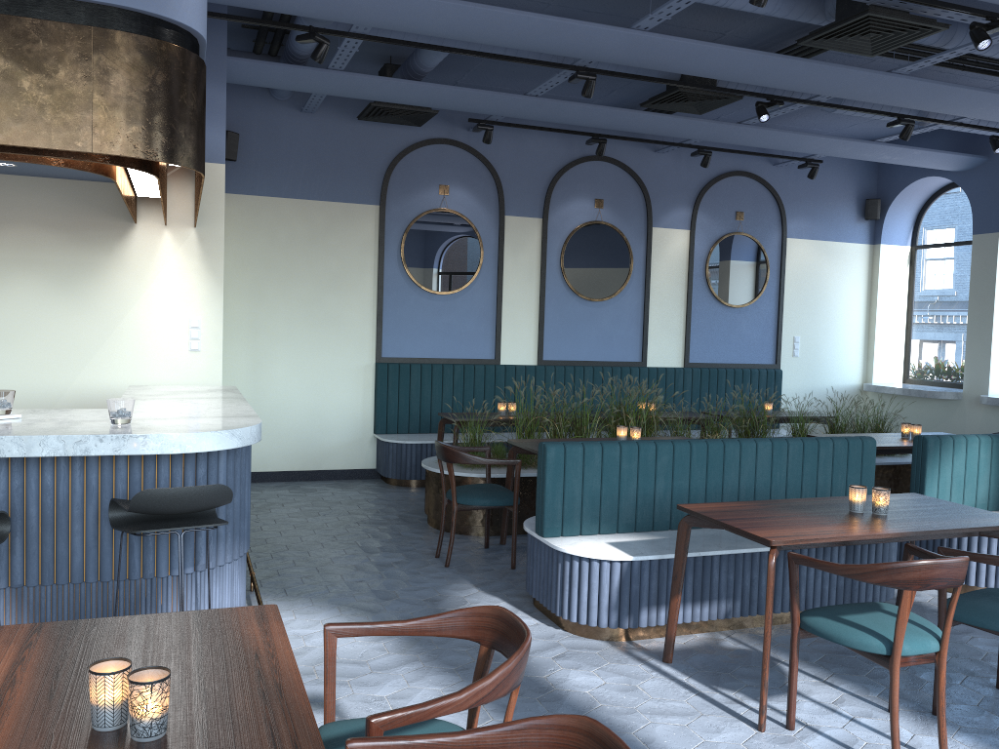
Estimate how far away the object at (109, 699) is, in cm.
169.9
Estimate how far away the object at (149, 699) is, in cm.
166.2
